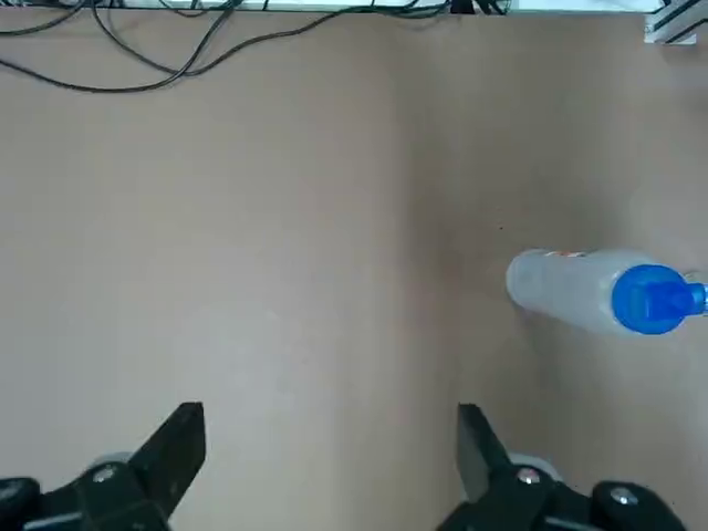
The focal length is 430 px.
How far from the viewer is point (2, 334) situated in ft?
1.975

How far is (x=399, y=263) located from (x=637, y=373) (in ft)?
1.273

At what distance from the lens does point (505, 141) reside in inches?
23.84

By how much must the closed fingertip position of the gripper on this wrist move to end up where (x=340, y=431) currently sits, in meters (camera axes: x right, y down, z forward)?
(-0.015, 0.181, 0.463)

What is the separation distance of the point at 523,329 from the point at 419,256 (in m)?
0.185

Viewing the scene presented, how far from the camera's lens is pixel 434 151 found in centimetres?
60.4

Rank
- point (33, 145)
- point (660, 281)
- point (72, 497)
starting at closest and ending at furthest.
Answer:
point (72, 497)
point (660, 281)
point (33, 145)

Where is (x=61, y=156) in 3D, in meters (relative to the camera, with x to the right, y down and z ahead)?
(-0.410, -0.161, 0.593)

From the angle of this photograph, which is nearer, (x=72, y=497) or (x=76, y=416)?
(x=72, y=497)

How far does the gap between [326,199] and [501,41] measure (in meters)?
0.332

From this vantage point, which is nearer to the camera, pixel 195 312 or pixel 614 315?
pixel 614 315

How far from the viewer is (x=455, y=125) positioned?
60.3 cm

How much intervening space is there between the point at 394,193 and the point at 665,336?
451 millimetres

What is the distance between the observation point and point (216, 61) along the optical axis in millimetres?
592

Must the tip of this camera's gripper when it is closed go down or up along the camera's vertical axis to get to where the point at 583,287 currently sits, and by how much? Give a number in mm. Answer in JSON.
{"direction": "up", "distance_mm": 35}

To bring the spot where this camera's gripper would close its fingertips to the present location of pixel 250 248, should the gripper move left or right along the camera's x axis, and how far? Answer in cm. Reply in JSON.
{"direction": "left", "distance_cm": 14.0}

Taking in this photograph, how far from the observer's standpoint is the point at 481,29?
59.8cm

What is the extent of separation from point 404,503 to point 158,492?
1.974ft

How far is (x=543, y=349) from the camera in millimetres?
621

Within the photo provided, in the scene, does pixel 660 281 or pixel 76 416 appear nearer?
pixel 660 281

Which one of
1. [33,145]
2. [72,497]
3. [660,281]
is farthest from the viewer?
[33,145]

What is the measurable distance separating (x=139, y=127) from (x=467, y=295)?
517 millimetres

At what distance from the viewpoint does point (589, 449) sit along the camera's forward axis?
63.0cm

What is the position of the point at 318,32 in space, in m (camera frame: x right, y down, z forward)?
(-0.053, -0.333, 0.593)

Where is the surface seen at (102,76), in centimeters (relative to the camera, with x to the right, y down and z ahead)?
(-35.1, -27.0, 58.9)

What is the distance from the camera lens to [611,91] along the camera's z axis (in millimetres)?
605

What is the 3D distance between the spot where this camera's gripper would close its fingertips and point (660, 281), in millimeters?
363
